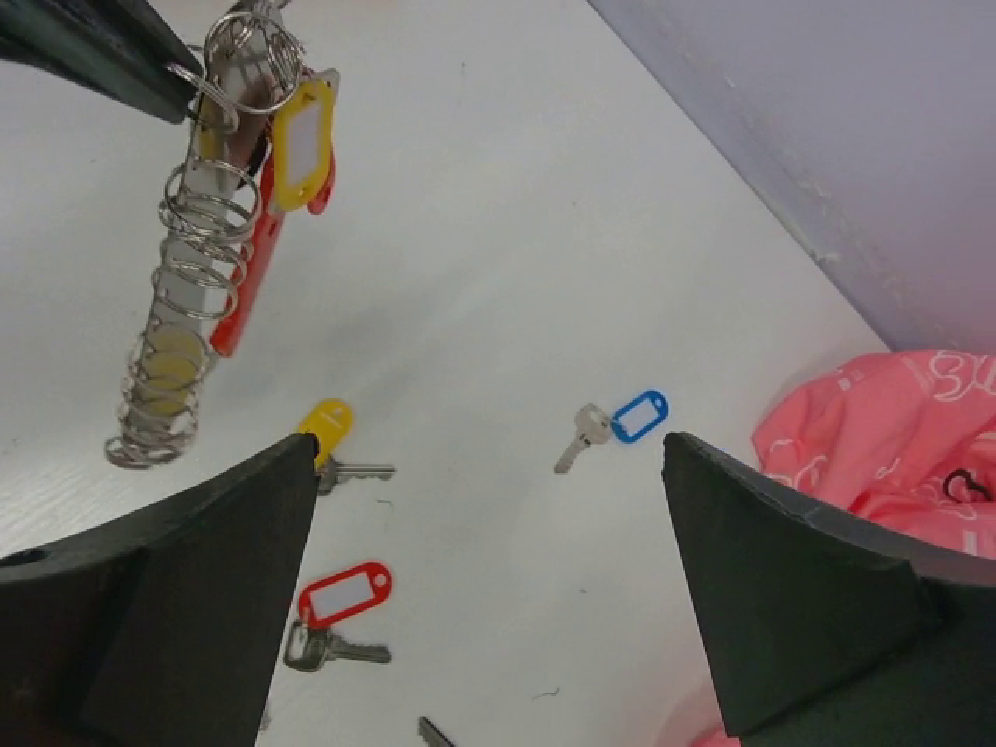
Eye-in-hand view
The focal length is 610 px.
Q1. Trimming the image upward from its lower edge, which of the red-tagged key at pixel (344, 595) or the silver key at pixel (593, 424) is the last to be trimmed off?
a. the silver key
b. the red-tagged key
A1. a.

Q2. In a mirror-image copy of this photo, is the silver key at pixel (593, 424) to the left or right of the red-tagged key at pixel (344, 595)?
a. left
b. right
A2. a.

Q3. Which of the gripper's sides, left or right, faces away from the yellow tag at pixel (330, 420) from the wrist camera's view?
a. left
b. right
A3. b.

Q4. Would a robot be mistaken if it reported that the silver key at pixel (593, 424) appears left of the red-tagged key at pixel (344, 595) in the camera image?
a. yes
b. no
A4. a.

